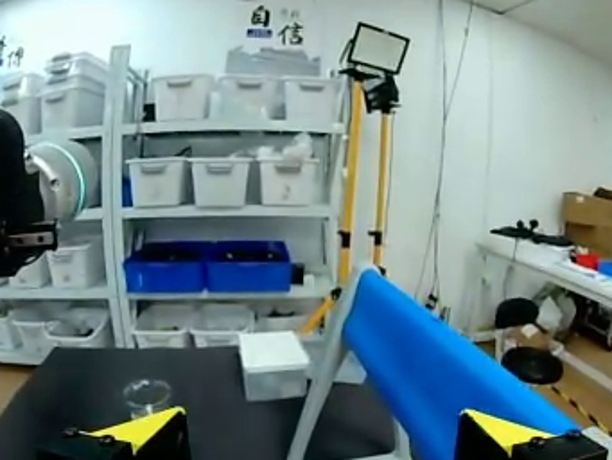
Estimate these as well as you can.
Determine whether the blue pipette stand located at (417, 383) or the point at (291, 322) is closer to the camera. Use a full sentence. Between the blue pipette stand located at (417, 383) and the point at (291, 322), the lens is nearest to the blue pipette stand located at (417, 383).
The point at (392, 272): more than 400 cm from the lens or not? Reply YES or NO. NO.
